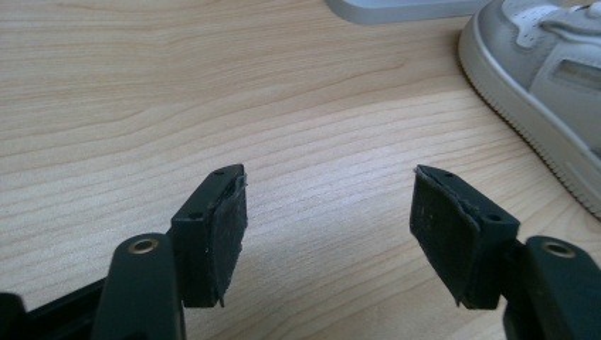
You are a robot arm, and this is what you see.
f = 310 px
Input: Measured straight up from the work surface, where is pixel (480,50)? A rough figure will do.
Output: 2 centimetres
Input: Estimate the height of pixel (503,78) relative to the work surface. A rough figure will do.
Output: 2 centimetres
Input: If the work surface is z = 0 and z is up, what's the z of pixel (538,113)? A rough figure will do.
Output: 2 centimetres
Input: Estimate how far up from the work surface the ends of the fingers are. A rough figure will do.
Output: 2 centimetres
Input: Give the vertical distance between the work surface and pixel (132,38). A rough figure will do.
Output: 0 centimetres
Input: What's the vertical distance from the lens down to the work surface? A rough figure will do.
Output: 12 centimetres
